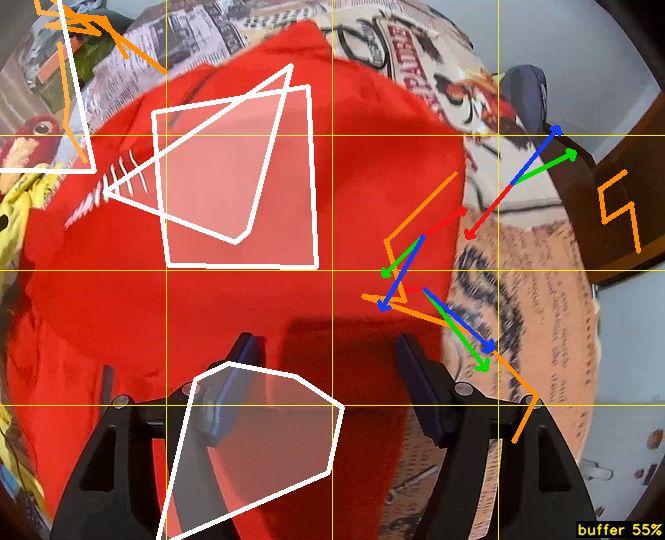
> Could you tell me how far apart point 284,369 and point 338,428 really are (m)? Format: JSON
{"estimate_m": 0.041}
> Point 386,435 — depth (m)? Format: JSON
{"estimate_m": 0.110}
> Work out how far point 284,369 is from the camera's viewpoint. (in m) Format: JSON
{"estimate_m": 0.114}
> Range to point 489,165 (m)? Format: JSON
{"estimate_m": 0.206}
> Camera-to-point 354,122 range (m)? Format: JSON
{"estimate_m": 0.133}
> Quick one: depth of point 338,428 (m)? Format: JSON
{"estimate_m": 0.109}
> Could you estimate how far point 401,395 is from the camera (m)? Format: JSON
{"estimate_m": 0.112}
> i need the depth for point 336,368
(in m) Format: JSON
{"estimate_m": 0.115}
